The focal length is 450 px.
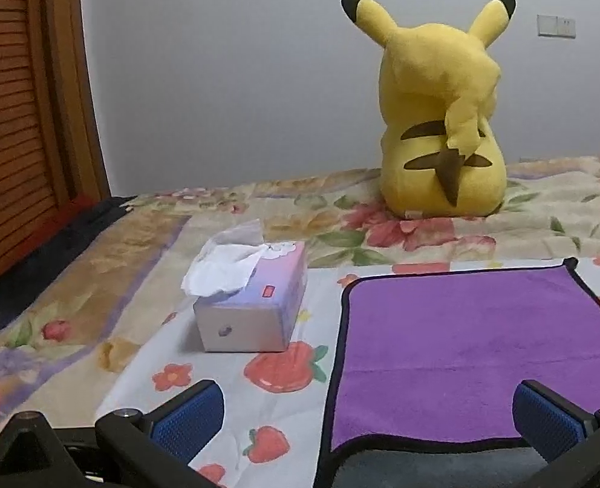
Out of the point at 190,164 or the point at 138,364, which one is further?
the point at 190,164

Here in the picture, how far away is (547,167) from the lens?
942 mm

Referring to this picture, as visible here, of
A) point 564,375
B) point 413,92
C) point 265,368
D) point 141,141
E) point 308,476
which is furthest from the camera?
point 141,141

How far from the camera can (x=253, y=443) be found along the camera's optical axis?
323 millimetres

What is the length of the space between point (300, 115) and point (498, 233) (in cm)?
120.8

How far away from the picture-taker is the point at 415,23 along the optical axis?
154.3cm

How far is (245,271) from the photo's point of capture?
470mm

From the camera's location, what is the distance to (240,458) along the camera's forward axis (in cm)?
31.2

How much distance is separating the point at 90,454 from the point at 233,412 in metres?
0.290

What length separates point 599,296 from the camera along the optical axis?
0.439m

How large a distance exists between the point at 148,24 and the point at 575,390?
1.919 metres

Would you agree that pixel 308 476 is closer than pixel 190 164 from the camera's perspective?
Yes

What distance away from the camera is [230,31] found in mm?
1644

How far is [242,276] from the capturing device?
18.06 inches

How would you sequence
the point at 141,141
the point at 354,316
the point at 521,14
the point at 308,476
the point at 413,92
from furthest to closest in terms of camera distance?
the point at 141,141, the point at 521,14, the point at 413,92, the point at 354,316, the point at 308,476

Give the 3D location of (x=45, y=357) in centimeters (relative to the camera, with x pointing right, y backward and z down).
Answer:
(-31.2, -46.8, 12.6)

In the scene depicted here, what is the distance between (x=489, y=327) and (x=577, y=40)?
165.9 cm

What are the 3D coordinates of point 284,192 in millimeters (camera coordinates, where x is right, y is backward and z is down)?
(-36, -1020, -115)

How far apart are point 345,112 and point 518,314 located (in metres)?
1.417

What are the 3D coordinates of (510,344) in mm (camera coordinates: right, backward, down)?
(197, -385, 94)

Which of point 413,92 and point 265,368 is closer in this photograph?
point 265,368

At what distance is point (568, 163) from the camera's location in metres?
0.945

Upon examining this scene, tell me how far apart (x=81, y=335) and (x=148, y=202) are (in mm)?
523
